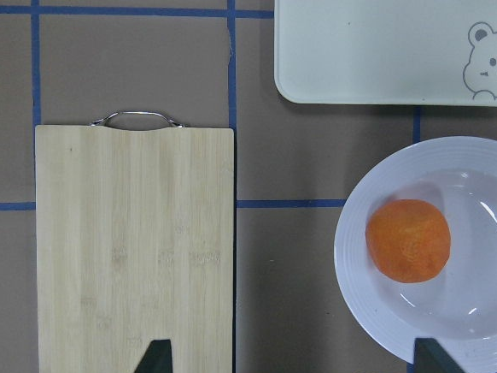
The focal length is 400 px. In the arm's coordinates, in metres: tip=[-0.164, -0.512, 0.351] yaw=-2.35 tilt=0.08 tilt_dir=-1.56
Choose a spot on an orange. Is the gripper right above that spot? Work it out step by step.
Orange: at (408, 239)
Spot straight below the gripper: (253, 237)
Error right in the picture ≈ 0.174 m
Error up in the picture ≈ 0.005 m
Picture right, in the arm's axes = (cos(yaw), sin(yaw)) = (cos(-2.35), sin(-2.35)) = (-0.703, -0.711)
Picture up, in the arm's axes = (-sin(yaw), cos(yaw)) = (0.711, -0.703)
Move = error right × picture right + error up × picture up = 0.174 × (-0.703, -0.711) + 0.005 × (0.711, -0.703) = (-0.119, -0.127) m
Target = tip + move = (-0.164, -0.512) + (-0.119, -0.127) = (-0.283, -0.639) m
Length of the move = √((-0.119)² + (-0.127)²) = 0.174 m
Lined up (within 0.02 m)? 0.174 ≥ 0.02, so no
